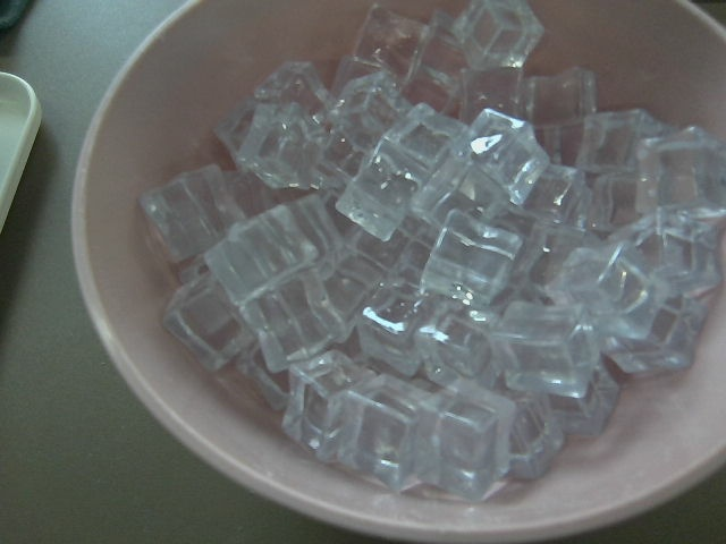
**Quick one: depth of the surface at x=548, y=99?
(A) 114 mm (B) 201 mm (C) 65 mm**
B

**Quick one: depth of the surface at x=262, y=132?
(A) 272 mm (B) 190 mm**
B

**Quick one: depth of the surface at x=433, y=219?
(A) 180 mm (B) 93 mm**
A

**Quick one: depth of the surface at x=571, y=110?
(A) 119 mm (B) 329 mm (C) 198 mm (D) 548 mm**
C

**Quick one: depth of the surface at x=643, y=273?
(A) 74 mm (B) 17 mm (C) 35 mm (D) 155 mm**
D

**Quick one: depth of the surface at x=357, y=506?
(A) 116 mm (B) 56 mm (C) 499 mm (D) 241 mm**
A

